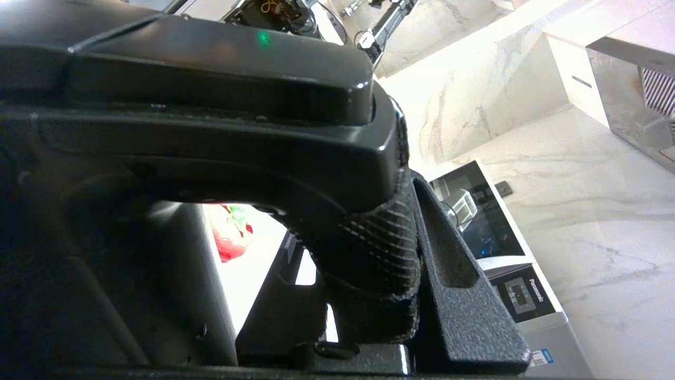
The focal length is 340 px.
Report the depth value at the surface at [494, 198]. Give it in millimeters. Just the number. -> 758
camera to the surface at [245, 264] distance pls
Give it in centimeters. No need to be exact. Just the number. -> 34
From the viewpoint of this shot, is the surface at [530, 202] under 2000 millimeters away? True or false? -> True
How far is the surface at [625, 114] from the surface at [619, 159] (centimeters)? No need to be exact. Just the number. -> 16
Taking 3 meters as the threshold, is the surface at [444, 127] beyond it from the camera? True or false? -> False
